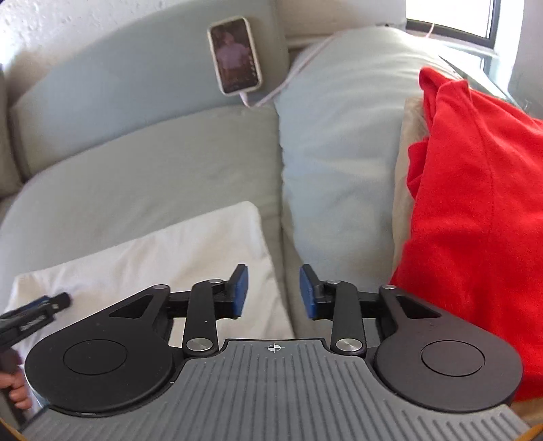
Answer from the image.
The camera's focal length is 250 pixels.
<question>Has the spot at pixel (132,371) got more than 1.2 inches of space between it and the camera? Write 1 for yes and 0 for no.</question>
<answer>1</answer>
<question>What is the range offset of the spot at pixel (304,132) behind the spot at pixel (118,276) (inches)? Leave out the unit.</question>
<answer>2.8</answer>
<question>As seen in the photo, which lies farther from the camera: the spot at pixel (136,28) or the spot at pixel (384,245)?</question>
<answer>spot at pixel (136,28)</answer>
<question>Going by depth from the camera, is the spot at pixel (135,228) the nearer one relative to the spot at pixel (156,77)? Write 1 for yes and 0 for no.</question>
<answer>1</answer>
